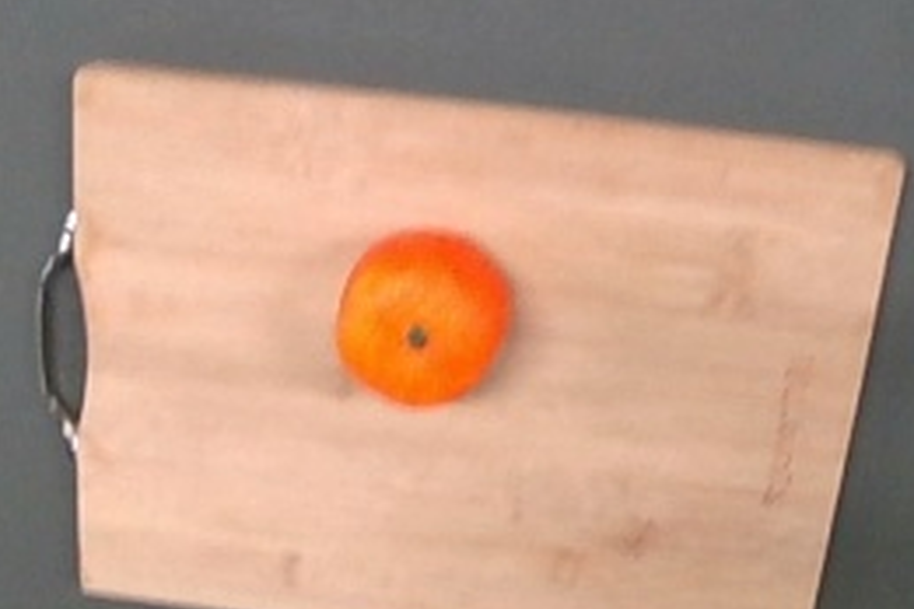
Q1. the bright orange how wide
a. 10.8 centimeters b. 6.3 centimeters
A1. b

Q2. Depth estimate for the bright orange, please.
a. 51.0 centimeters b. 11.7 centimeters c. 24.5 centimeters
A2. a

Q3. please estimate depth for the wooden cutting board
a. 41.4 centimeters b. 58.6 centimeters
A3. b

